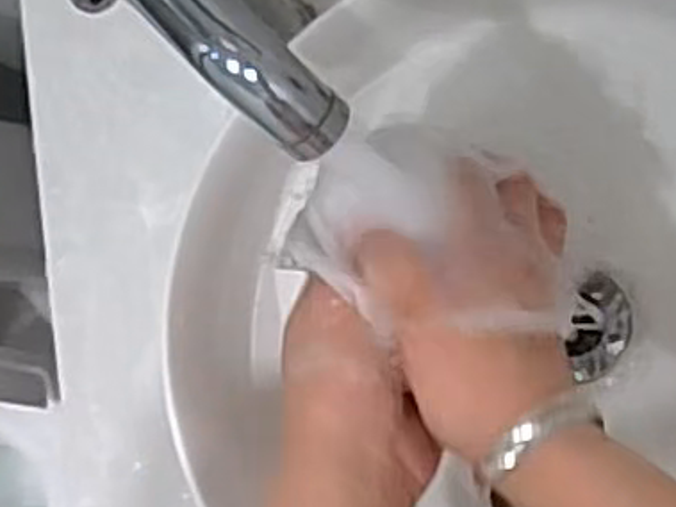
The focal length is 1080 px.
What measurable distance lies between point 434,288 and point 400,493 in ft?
0.25

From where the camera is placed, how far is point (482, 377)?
0.39 metres

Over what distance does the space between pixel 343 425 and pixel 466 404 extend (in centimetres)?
4.6

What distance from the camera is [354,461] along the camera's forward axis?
0.40 metres

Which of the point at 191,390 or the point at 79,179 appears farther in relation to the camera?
the point at 79,179

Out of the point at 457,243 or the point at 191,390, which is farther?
the point at 191,390

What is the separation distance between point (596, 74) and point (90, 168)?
284 millimetres

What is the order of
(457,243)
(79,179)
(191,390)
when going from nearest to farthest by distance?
(457,243) → (191,390) → (79,179)

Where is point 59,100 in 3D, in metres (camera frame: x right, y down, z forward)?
(-0.150, -0.084, 0.631)

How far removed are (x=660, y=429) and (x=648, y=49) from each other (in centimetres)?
19.5

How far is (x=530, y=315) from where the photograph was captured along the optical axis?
0.40 meters

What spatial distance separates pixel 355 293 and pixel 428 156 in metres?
0.06

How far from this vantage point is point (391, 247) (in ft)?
1.35

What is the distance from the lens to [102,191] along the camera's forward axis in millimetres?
630

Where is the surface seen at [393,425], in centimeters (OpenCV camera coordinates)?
(2.1, 6.4, 40.9)

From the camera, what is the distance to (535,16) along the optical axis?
1.766 ft

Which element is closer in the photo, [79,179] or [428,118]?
[428,118]

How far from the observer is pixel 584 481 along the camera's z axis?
36.5 cm

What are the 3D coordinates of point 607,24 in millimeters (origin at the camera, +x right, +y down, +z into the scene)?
(135, -116, 529)

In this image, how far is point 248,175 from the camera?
53.8cm

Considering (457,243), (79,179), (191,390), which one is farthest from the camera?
(79,179)

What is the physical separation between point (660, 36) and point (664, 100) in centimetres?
3.3

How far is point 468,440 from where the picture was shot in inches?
15.34
